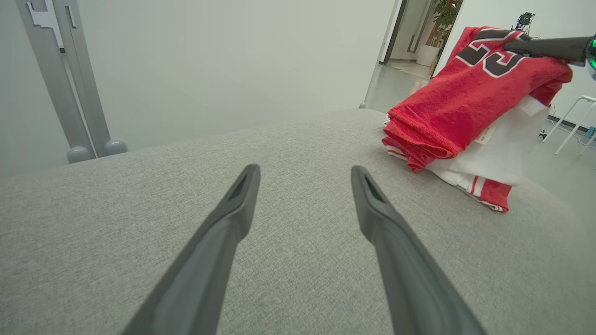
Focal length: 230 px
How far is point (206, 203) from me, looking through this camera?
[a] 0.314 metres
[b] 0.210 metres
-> b
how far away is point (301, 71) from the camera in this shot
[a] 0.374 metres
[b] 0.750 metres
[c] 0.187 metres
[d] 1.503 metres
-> b
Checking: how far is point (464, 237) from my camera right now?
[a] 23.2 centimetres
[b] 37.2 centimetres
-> a
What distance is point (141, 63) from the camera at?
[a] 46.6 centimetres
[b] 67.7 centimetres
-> a
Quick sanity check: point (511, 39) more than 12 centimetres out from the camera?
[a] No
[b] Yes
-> b
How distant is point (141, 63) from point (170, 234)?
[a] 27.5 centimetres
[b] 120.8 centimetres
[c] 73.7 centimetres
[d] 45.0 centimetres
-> d
